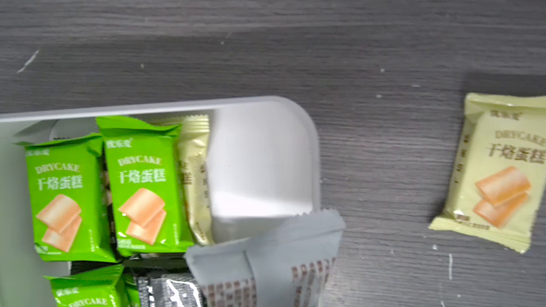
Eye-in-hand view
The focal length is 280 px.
If you kept only the pixel columns with index above width / 2, would the pale yellow packet at (513, 127) still be visible? Return JSON.
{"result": "yes"}

From which side should air be blown at the pale yellow packet at (513, 127) to move it away from the photo's middle, left or right? Return JSON.
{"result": "left"}

Does the green cookie packet at (65, 164) lie within pixel columns width / 2 to width? Return JSON.
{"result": "no"}

If something moved straight from the lens to each object at the same pace, which trip, to the white packet at (250, 263) or the green cookie packet at (65, 164), would be quicker? Return JSON.
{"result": "the white packet"}

